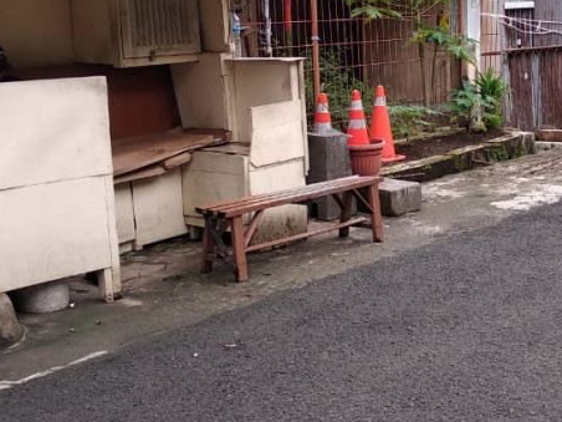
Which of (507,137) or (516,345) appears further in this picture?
(507,137)

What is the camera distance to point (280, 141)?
7.78 metres

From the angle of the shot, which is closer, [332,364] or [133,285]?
[332,364]

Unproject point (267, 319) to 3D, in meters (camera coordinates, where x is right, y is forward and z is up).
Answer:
(-0.08, 6.01, -0.71)

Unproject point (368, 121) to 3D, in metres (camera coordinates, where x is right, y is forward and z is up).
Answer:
(1.02, 10.62, 1.04)

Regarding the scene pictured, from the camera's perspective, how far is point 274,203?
7.04m

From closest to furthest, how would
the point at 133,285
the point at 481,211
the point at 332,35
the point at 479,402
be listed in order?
the point at 479,402 → the point at 133,285 → the point at 481,211 → the point at 332,35

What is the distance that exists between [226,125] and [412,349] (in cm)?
354

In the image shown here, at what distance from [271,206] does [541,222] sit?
269 cm

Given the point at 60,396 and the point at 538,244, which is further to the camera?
the point at 538,244

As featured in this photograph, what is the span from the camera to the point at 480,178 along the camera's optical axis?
33.9 feet

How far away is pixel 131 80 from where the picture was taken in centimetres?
833

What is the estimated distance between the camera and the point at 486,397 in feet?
14.9

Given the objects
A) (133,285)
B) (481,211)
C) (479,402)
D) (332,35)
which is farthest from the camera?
(332,35)

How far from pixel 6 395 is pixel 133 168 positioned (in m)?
2.70

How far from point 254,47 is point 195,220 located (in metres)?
2.37

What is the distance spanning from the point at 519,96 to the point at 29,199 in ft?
26.5

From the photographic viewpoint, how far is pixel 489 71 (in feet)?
38.2

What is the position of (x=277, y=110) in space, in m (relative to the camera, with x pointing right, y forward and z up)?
(-0.02, 7.72, 0.85)

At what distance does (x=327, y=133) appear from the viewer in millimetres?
8549

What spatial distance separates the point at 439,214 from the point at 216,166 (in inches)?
91.6

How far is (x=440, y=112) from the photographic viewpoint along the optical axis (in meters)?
11.6

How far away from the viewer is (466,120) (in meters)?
11.7
